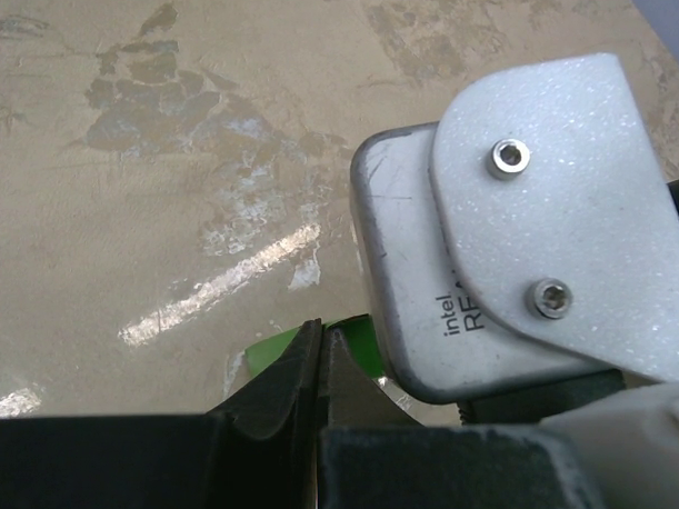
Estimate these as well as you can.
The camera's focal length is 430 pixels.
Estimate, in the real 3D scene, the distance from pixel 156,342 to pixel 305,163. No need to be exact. I get 14 centimetres.
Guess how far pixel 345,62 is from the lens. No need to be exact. Estimated at 32 centimetres.
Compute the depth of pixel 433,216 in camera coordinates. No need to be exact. Roughly 6 centimetres from the viewpoint.
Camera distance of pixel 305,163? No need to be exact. The camera is 28 centimetres from pixel 305,163.
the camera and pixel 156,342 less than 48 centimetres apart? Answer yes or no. Yes
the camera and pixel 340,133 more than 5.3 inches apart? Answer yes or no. Yes
